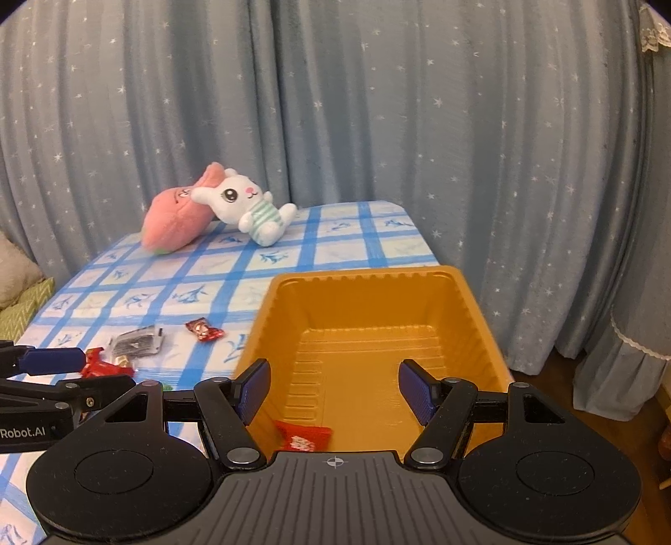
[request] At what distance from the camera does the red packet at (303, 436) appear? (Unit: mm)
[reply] approximately 233 mm
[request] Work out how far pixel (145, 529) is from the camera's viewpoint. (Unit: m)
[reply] approximately 0.032 m
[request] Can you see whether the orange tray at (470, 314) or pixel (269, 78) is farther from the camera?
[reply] pixel (269, 78)
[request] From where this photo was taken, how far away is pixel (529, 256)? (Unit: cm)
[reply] approximately 90.2 cm
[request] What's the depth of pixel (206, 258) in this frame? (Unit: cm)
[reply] approximately 56.5 cm
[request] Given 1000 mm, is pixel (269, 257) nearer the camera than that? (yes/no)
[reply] yes
